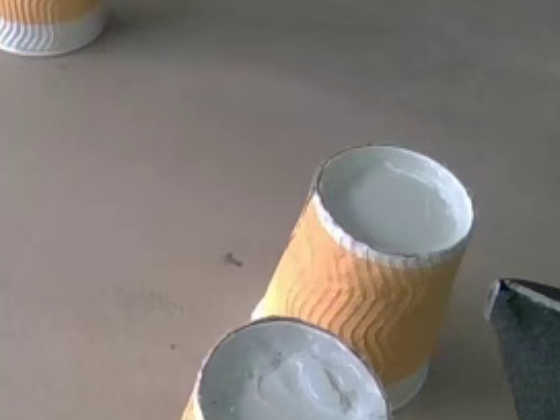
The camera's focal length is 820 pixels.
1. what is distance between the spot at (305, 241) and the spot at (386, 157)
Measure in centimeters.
4.1
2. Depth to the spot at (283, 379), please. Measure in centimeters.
21.9
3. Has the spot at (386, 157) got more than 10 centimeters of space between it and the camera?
Yes
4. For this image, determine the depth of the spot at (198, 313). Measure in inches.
13.2
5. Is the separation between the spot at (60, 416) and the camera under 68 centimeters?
Yes
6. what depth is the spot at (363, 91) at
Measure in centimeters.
45.1
